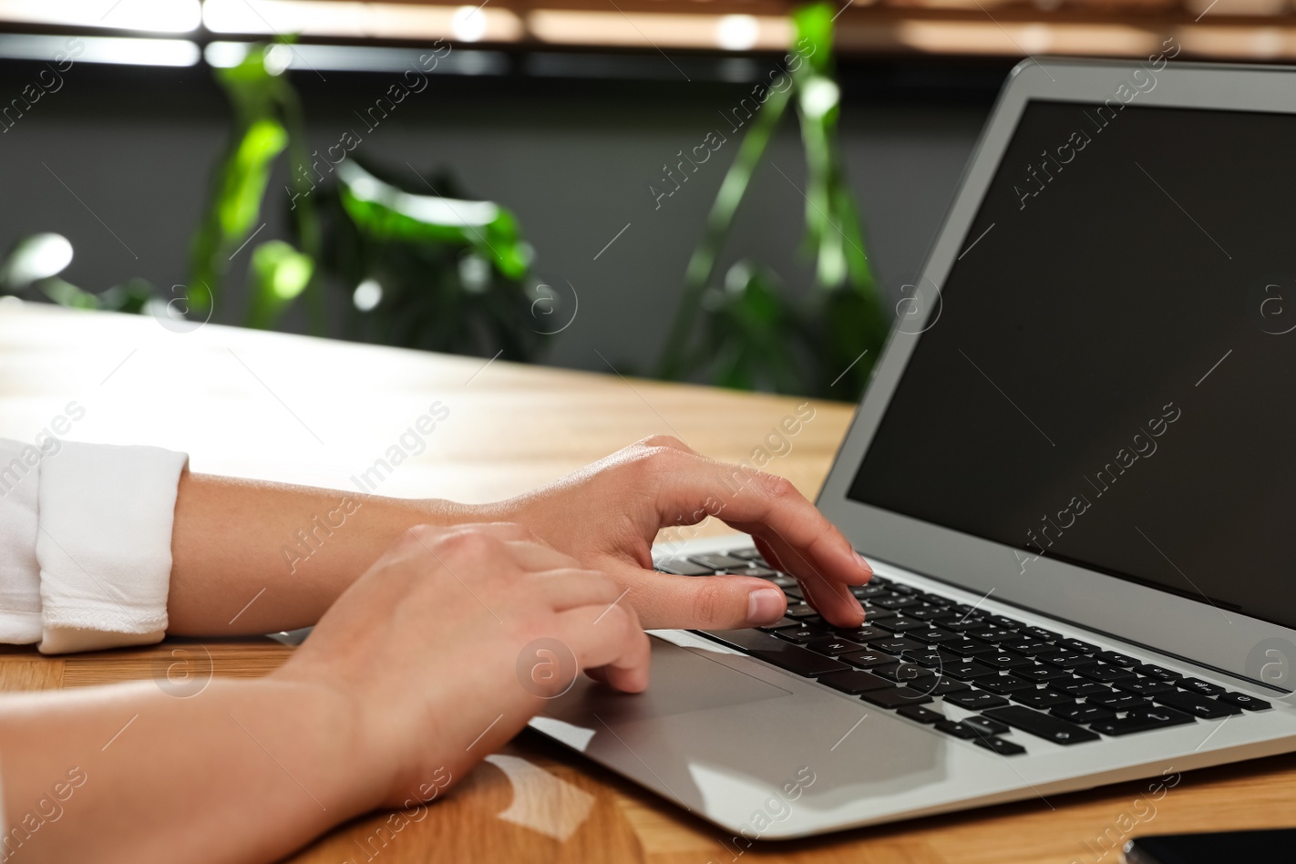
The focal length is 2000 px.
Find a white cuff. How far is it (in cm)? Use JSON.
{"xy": [106, 544], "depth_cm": 79.4}
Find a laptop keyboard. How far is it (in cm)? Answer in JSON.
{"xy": [967, 666], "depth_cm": 76.4}
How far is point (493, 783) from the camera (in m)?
0.675
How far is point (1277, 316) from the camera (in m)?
0.815
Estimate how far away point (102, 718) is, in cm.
62.1
